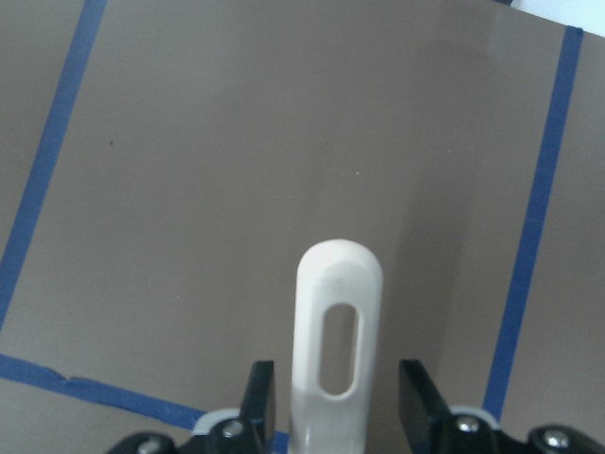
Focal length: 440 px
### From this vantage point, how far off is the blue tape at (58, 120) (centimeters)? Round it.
21 centimeters, roughly.

